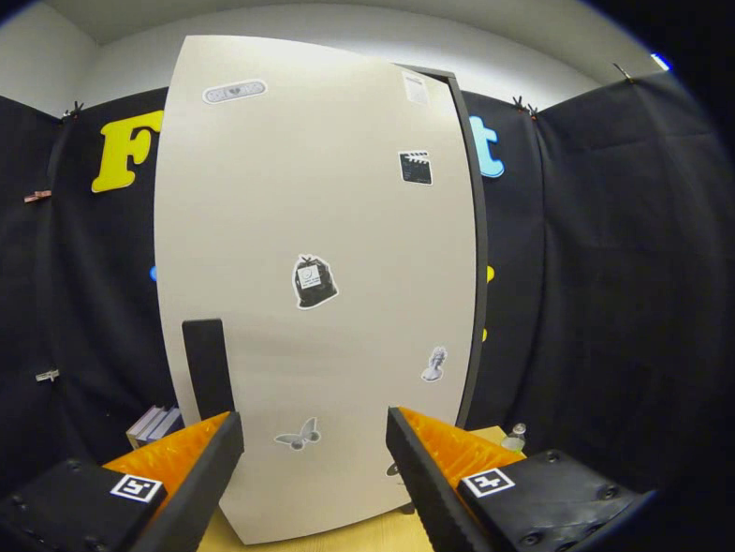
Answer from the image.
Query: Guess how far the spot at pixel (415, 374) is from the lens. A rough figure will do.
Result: 351 mm.
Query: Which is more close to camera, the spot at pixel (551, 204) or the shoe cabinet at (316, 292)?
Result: The shoe cabinet at (316, 292).
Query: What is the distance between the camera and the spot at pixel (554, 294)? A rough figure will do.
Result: 1003 mm.
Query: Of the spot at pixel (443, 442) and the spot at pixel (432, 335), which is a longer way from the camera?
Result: The spot at pixel (432, 335).
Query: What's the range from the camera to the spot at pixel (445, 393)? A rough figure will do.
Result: 379 mm.
